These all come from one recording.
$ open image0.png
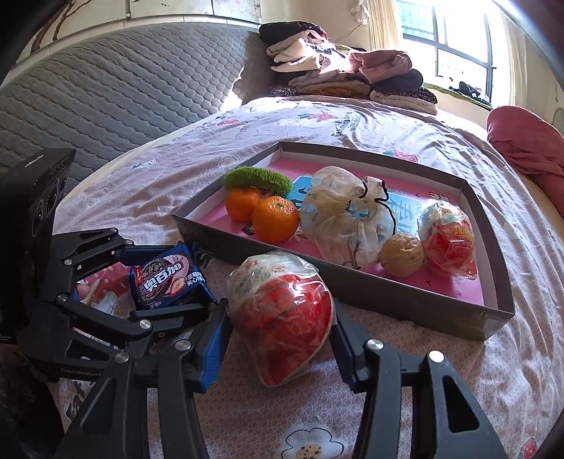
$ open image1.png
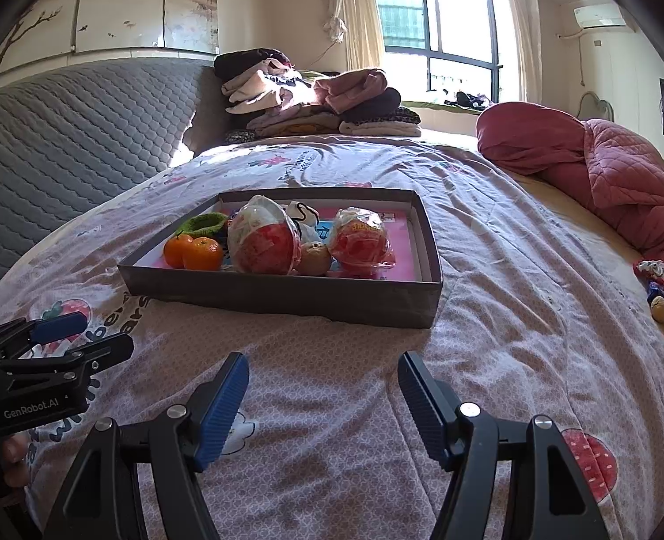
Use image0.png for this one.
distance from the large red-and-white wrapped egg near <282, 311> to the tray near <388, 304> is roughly 7.8 cm
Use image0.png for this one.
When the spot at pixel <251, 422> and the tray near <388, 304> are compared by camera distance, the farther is the tray near <388, 304>.
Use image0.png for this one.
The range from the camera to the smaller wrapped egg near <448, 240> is 11.8 cm.
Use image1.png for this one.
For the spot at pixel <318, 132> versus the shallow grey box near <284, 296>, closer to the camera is the shallow grey box near <284, 296>.
